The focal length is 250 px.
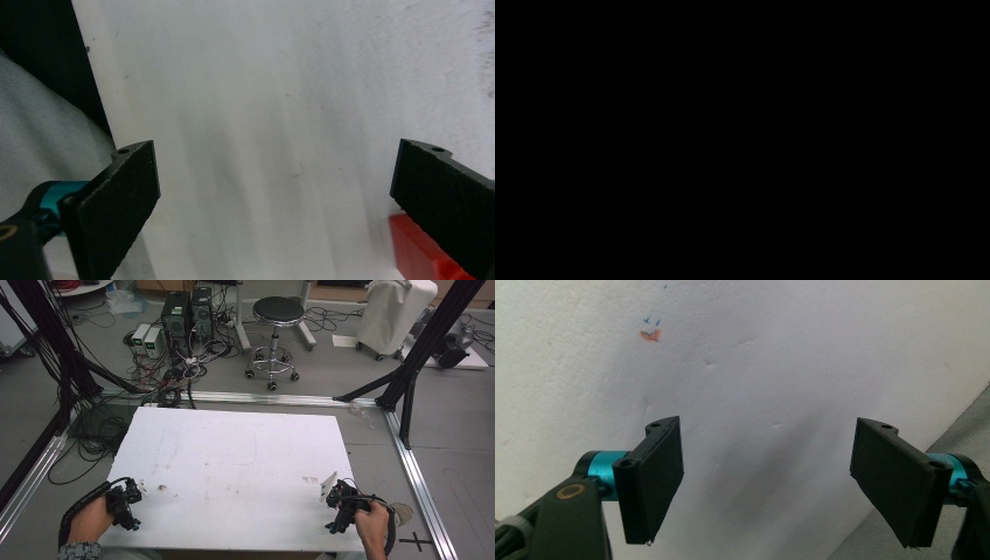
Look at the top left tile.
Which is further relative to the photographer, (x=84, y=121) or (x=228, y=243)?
(x=84, y=121)

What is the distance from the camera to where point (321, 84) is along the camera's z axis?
0.429 feet

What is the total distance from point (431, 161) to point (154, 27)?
13.7 cm

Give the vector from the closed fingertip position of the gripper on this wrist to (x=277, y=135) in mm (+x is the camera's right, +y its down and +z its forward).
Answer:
(7, -9, 23)

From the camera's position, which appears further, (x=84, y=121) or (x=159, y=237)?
(x=84, y=121)

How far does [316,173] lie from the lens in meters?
0.136

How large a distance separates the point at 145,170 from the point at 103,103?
8.0cm

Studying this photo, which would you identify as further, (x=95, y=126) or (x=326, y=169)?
(x=95, y=126)

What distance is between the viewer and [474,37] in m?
0.124

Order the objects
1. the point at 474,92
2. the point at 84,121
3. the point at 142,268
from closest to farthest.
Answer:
the point at 474,92 < the point at 142,268 < the point at 84,121

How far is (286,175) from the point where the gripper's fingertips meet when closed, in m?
0.031

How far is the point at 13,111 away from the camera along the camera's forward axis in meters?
0.229

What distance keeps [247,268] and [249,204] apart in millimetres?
37

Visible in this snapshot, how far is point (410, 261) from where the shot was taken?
119mm

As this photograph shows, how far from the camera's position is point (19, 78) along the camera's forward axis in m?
0.234

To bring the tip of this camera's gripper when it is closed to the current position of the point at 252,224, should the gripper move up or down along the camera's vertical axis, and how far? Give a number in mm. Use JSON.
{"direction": "down", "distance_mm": 41}

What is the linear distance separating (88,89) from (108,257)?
22.8 cm

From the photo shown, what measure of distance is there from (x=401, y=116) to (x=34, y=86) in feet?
0.989

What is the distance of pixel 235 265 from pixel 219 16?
0.137 meters

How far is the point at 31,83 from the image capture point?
23.6 centimetres

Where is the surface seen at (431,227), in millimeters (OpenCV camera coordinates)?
(56, 27, 76)

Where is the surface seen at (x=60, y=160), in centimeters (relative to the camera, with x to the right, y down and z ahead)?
(-17.7, 2.0, 23.8)

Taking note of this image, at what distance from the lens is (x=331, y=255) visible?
0.460 ft

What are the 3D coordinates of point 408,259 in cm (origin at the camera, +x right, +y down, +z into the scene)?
(7.8, 5.8, 12.1)

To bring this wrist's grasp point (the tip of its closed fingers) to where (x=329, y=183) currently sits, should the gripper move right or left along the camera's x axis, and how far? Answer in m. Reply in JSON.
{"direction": "right", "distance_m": 0.036}

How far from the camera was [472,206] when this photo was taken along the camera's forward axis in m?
0.064

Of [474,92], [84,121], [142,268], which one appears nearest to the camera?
[474,92]
